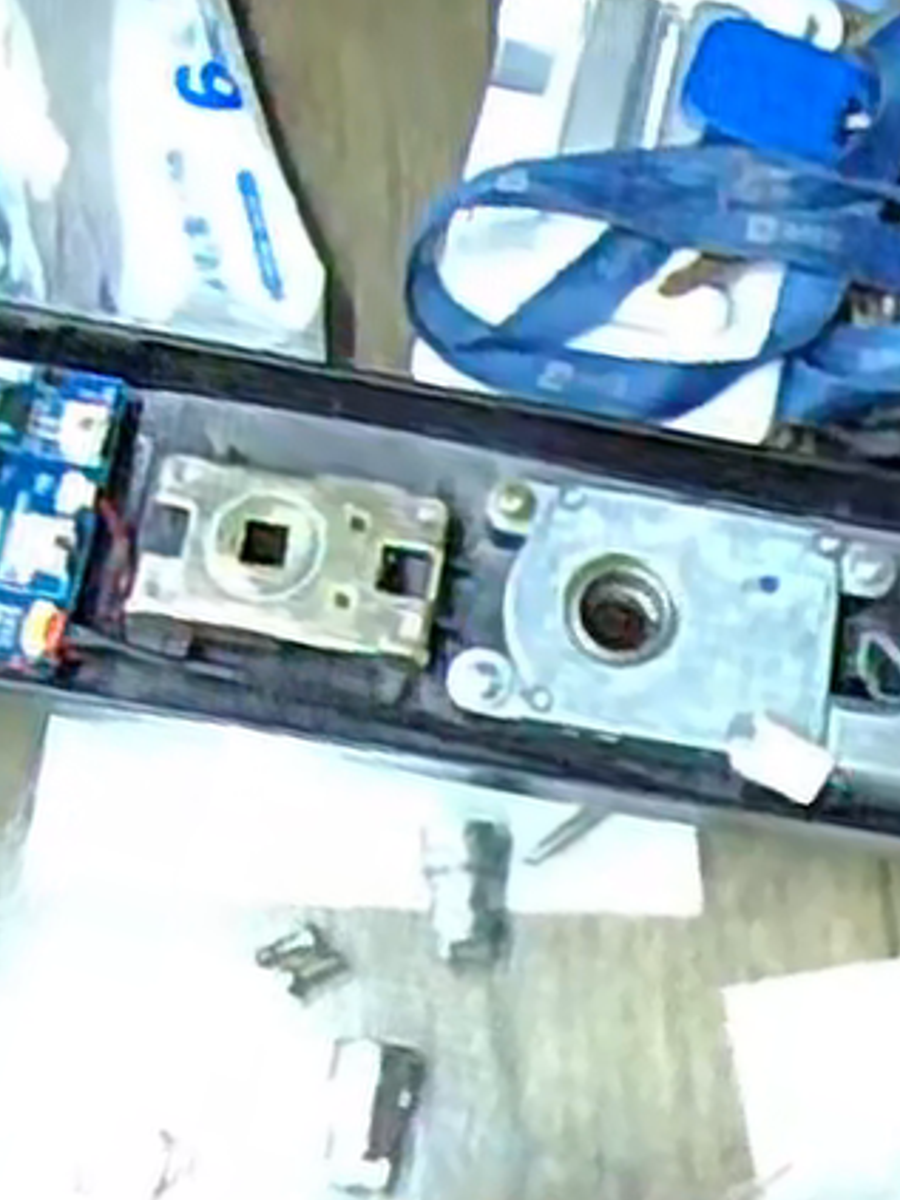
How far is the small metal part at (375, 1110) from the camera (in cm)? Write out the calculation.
Endpoints: (383, 1041), (357, 1196)
Actual size: about 3.0 cm
Size in pixels = sqrt((383 - 357)^2 + (1196 - 1041)^2) = 157 px
Focal length: about 2110 px
Distance from the camera = focal length * actual size / size in pixels = 2110 * 3.0 / 157 = 40.3 cm
